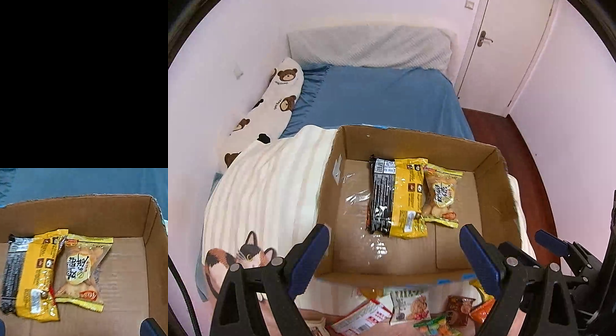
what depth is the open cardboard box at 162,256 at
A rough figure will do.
26 centimetres
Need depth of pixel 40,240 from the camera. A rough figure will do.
35 centimetres
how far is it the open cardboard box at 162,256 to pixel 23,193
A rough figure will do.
104 centimetres
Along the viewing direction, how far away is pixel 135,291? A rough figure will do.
31 centimetres
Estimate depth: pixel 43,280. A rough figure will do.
31 centimetres
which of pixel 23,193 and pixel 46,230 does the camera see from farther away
pixel 23,193
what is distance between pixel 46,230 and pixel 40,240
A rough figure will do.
3 centimetres
